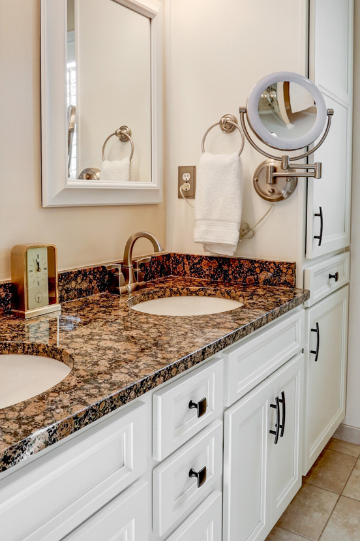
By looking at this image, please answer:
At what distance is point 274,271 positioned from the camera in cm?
181

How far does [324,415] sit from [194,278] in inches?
30.2

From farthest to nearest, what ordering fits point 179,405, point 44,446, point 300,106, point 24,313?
1. point 300,106
2. point 24,313
3. point 179,405
4. point 44,446

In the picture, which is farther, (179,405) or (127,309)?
(127,309)

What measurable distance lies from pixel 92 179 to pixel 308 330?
930mm

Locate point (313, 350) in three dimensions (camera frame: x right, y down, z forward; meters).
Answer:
(0.48, 0.28, 1.91)

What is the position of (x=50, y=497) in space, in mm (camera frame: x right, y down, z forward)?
(-187, 321, 742)

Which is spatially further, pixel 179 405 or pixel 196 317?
pixel 196 317

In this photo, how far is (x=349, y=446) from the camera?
2428 millimetres

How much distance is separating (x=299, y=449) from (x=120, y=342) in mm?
1007

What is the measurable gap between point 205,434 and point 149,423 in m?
0.24

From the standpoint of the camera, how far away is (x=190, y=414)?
43.8 inches

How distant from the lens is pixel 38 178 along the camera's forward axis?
1401 mm

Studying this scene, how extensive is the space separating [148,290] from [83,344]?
674 millimetres

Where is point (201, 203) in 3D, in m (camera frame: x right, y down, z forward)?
(0.08, -0.25, 1.84)

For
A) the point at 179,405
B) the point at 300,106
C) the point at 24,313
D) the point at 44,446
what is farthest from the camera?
the point at 300,106

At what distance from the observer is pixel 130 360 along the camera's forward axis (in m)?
1.00

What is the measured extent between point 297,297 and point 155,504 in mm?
856

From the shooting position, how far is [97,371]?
36.9 inches

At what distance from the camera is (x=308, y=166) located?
5.68ft

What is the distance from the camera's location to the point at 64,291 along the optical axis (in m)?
1.52

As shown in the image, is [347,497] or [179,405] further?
[347,497]

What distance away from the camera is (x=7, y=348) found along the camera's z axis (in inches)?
42.6
